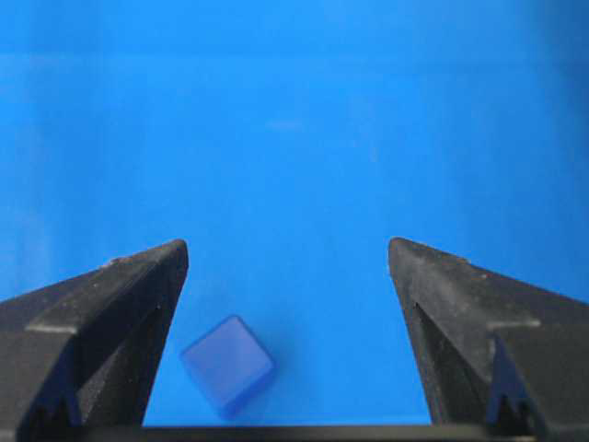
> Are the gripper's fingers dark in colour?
Yes, they're black.
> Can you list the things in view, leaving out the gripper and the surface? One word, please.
Block
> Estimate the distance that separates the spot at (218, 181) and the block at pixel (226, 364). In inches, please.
5.6
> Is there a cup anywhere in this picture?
No, there is no cup in view.
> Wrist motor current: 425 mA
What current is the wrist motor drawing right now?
425 mA
